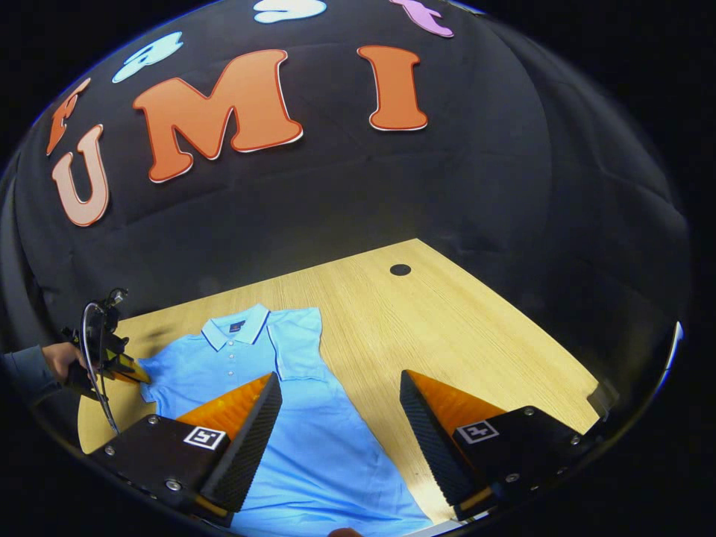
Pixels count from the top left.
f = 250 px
How far apart, point to point, are the surface at x=312, y=367 and the surface at x=214, y=280 (inches)? Return JSON.
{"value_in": 15.7}
Now find how far the surface at x=336, y=434 is from the surface at x=465, y=164. [inches] Return JSON.
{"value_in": 28.3}
What is the direct line distance between the surface at x=266, y=256 and the surface at x=421, y=224 (inches)? Return JSON.
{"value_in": 17.0}
